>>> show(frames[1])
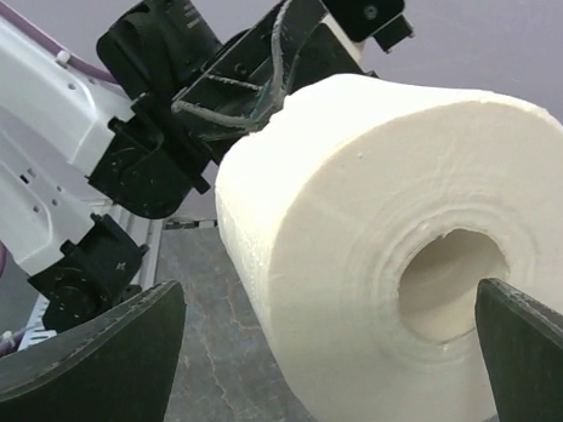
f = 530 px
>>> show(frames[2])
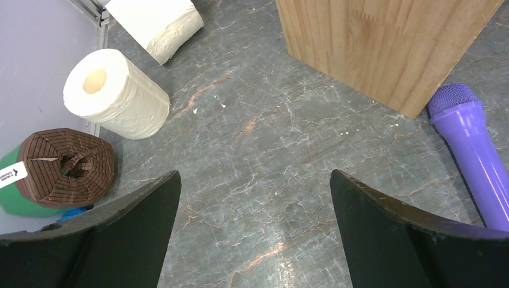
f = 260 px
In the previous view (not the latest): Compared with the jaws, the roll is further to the right in the image.
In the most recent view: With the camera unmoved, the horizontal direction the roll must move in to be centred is right.
